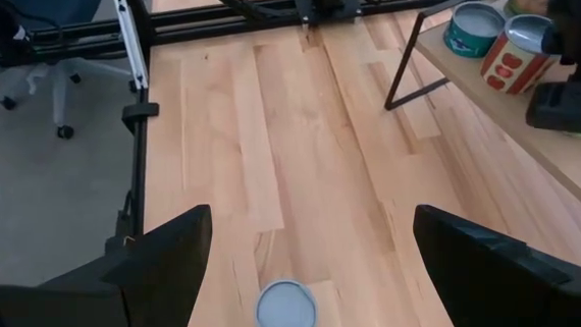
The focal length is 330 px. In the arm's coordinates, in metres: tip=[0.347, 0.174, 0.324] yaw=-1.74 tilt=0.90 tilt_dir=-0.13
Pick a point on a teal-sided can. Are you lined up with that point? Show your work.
Teal-sided can: at (476, 25)
Spot straight below the gripper: (311, 311)
Error right in the image ≈ 0.210 m
Error up in the image ≈ 0.302 m
Image right, in the arm's axes = (cos(yaw), sin(yaw)) = (cos(-1.74), sin(-1.74)) = (-0.168, -0.986)
Image up, in the arm's axes = (-sin(yaw), cos(yaw)) = (0.986, -0.168)
Move = error right × image right + error up × image up = 0.210 × (-0.168, -0.986) + 0.302 × (0.986, -0.168) = (0.262, -0.258) m
Target = tip + move = (0.347, 0.174) + (0.262, -0.258) = (0.609, -0.084) m
Length of the move = √(0.262² + (-0.258)²) = 0.368 m
Lined up (within 0.02 m)? 0.368 ≥ 0.02, so no
